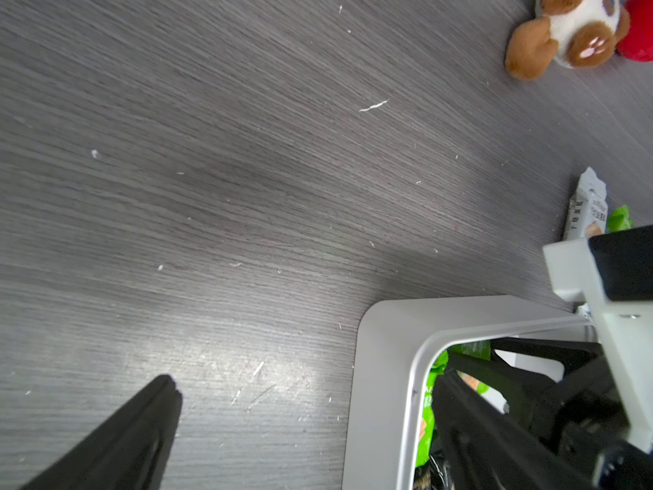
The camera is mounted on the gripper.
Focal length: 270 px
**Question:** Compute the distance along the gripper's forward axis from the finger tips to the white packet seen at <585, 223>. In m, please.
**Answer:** In the gripper's forward direction, the gap from the tips to the white packet seen at <585, 223> measures 0.182 meters.

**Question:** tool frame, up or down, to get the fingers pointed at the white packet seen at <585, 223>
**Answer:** For pointing at the white packet seen at <585, 223>, the required vertical shift in the gripper frame is down.

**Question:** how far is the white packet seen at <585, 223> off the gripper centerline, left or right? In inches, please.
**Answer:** The side offset from the fingertips to the white packet seen at <585, 223> works out to 11.2 inches right.

